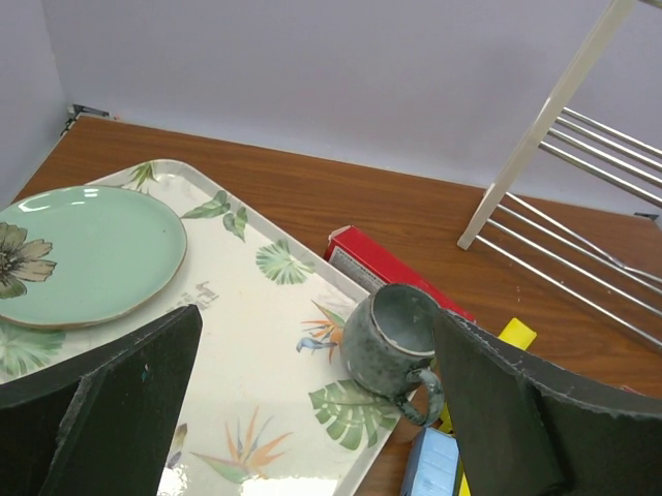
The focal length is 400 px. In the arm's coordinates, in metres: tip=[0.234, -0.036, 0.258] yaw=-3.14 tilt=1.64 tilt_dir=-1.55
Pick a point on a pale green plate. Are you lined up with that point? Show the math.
Pale green plate: pixel (88, 252)
Spot straight below the gripper: below the image
Error right in the image ≈ -0.204 m
Error up in the image ≈ 0.214 m
Image right, in the arm's axes = (cos(yaw), sin(yaw)) = (cos(-3.14), sin(-3.14)) = (-1.000, -0.002)
Image up, in the arm's axes = (-sin(yaw), cos(yaw)) = (0.002, -1.000)
Move = error right × image right + error up × image up = -0.204 × (-1.000, -0.002) + 0.214 × (0.002, -1.000) = (0.204, -0.214) m
New position = tip + move = (0.234, -0.036) + (0.204, -0.214) = (0.438, -0.250) m
Distance to move = √(0.204² + (-0.214)²) = 0.296 m
Lined up (within 0.02 m)? 0.296 ≥ 0.02, so no
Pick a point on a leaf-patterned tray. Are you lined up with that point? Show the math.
Leaf-patterned tray: pixel (276, 421)
Spot straight below the gripper: below the image
Error right in the image ≈ 0.013 m
Error up in the image ≈ 0.064 m
Image right, in the arm's axes = (cos(yaw), sin(yaw)) = (cos(-3.14), sin(-3.14)) = (-1.000, -0.002)
Image up, in the arm's axes = (-sin(yaw), cos(yaw)) = (0.002, -1.000)
Move = error right × image right + error up × image up = 0.013 × (-1.000, -0.002) + 0.064 × (0.002, -1.000) = (-0.013, -0.064) m
New position = tip + move = (0.234, -0.036) + (-0.013, -0.064) = (0.221, -0.100) m
Distance to move = √((-0.013)² + (-0.064)²) = 0.065 m
Lined up (within 0.02 m)? 0.065 ≥ 0.02, so no
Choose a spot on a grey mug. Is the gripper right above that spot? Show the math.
Grey mug: pixel (387, 345)
Spot straight below the gripper: below the image
Error right in the image ≈ 0.093 m
Error up in the image ≈ 0.102 m
Image right, in the arm's axes = (cos(yaw), sin(yaw)) = (cos(-3.14), sin(-3.14)) = (-1.000, -0.002)
Image up, in the arm's axes = (-sin(yaw), cos(yaw)) = (0.002, -1.000)
Move = error right × image right + error up × image up = 0.093 × (-1.000, -0.002) + 0.102 × (0.002, -1.000) = (-0.093, -0.102) m
New position = tip + move = (0.234, -0.036) + (-0.093, -0.102) = (0.141, -0.138) m
Distance to move = √((-0.093)² + (-0.102)²) = 0.138 m
Lined up (within 0.02 m)? 0.138 ≥ 0.02, so no
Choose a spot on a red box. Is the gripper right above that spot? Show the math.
Red box: pixel (364, 260)
Spot straight below the gripper: below the image
Error right in the image ≈ 0.092 m
Error up in the image ≈ 0.243 m
Image right, in the arm's axes = (cos(yaw), sin(yaw)) = (cos(-3.14), sin(-3.14)) = (-1.000, -0.002)
Image up, in the arm's axes = (-sin(yaw), cos(yaw)) = (0.002, -1.000)
Move = error right × image right + error up × image up = 0.092 × (-1.000, -0.002) + 0.243 × (0.002, -1.000) = (-0.092, -0.243) m
New position = tip + move = (0.234, -0.036) + (-0.092, -0.243) = (0.142, -0.279) m
Distance to move = √((-0.092)² + (-0.243)²) = 0.260 m
Lined up (within 0.02 m)? 0.260 ≥ 0.02, so no
